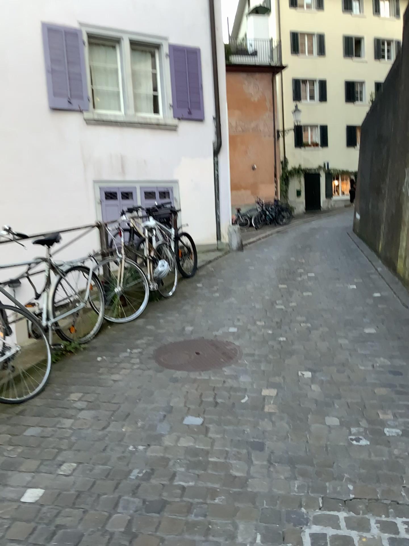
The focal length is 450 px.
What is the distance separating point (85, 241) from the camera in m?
4.22

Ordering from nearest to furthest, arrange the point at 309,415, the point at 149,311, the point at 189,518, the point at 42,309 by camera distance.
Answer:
the point at 189,518 → the point at 309,415 → the point at 42,309 → the point at 149,311

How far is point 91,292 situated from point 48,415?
1628 mm

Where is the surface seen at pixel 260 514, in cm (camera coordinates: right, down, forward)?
(23, 101, 186)

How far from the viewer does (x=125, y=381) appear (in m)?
3.19

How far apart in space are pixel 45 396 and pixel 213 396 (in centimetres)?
111

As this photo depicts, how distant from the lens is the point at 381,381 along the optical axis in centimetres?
299

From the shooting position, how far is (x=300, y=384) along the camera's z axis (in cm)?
303

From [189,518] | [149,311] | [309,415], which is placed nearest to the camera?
[189,518]

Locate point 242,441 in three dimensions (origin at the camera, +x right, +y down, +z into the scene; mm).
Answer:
(206, 913, 2375)

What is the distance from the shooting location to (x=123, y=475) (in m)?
2.14

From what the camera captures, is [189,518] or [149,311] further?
[149,311]

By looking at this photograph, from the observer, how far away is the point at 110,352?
3775mm

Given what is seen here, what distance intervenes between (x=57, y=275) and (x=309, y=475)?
254cm

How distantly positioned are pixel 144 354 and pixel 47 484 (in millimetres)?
1651

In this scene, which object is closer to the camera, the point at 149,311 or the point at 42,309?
the point at 42,309

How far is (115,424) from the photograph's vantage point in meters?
2.61

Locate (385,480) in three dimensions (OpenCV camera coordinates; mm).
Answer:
(818, 955, 2037)

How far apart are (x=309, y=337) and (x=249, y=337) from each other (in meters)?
0.51

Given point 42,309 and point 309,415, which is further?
point 42,309

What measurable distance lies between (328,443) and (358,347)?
144cm

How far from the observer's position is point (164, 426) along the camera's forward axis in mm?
2559

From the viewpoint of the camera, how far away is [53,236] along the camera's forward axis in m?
3.74
